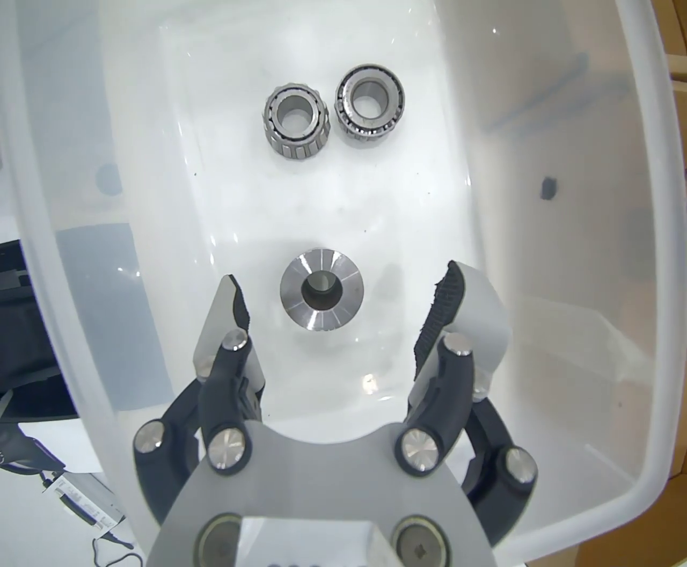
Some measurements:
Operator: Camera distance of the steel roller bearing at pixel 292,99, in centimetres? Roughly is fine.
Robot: 14 cm
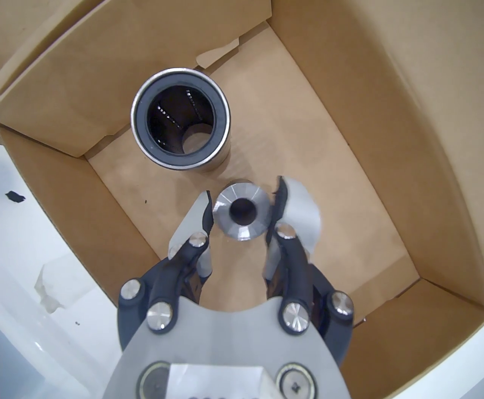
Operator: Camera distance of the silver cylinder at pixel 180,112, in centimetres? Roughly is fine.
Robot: 12 cm
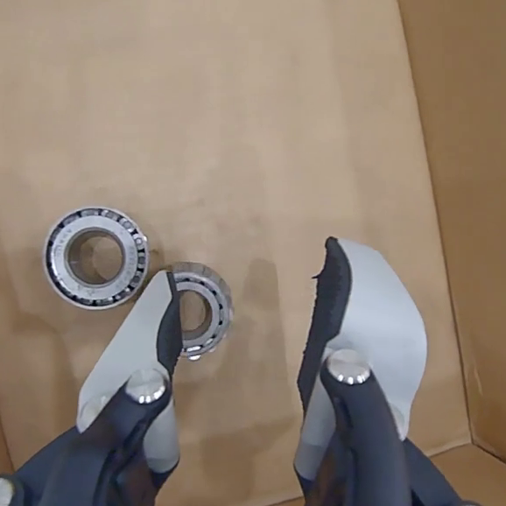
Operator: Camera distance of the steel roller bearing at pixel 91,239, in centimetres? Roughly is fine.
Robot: 16 cm
